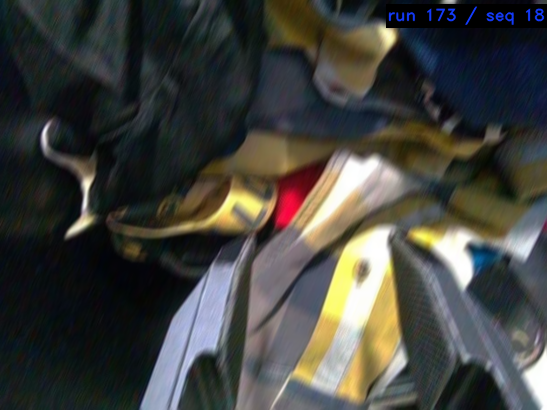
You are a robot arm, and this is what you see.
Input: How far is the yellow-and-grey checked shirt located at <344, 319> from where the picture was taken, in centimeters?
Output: Estimated at 18.5 cm.
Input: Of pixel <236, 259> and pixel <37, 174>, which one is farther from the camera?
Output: It would be pixel <37, 174>.
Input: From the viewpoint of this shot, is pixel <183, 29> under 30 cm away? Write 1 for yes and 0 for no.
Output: 1
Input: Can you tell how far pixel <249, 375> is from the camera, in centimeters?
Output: Its depth is about 19.6 cm.
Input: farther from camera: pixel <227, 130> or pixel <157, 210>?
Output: Looks like pixel <157, 210>.
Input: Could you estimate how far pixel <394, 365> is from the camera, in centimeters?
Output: Close to 17.8 cm.
